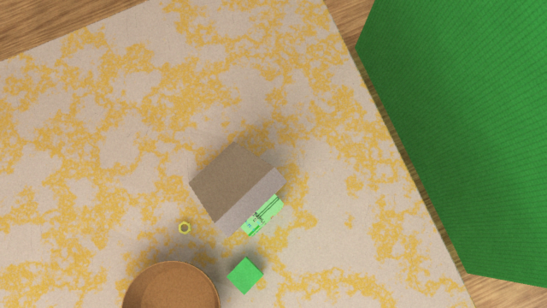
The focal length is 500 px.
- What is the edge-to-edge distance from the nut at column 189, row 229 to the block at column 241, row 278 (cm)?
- ~8 cm
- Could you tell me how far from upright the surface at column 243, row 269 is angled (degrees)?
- ~90°
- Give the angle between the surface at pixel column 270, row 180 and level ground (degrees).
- ~26°
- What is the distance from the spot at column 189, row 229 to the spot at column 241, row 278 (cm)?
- ~10 cm
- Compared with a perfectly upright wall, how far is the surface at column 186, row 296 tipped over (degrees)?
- ~90°
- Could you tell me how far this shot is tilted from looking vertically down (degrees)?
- ~9°
